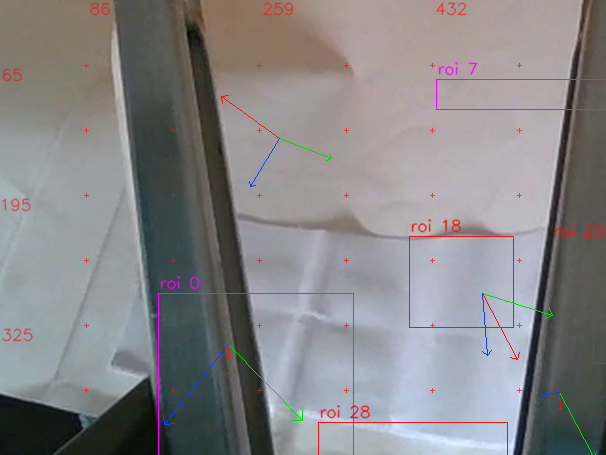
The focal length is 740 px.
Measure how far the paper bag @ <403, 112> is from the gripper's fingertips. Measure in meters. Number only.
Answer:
0.149
